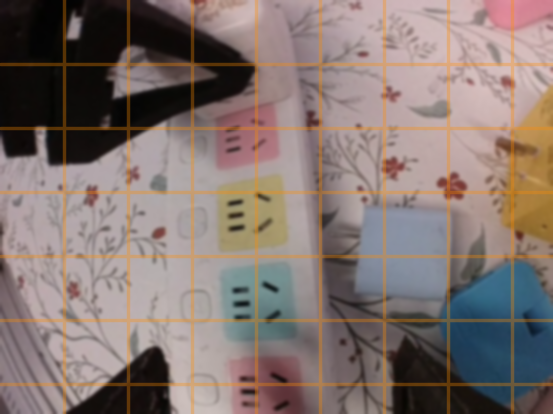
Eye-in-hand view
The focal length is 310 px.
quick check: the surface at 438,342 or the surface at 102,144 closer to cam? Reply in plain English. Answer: Of the surface at 102,144 and the surface at 438,342, the one nearer the lens is the surface at 102,144.
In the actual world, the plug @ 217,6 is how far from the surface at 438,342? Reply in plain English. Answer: The direct distance between the plug @ 217,6 and the surface at 438,342 works out to 187 mm.
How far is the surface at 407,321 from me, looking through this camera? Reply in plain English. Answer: The surface at 407,321 is at a depth of 139 mm.
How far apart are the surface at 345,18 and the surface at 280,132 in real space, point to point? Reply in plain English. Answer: Measured in 3D, the distance from the surface at 345,18 to the surface at 280,132 is 127 mm.
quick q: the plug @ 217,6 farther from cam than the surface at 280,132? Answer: Nope
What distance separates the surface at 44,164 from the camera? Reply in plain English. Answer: In camera coordinates, the surface at 44,164 has a depth of 251 mm.
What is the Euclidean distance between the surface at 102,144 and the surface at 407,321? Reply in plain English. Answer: A string stretched from the surface at 102,144 to the surface at 407,321 would measure 161 mm.
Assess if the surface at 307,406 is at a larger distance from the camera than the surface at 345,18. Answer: Nope
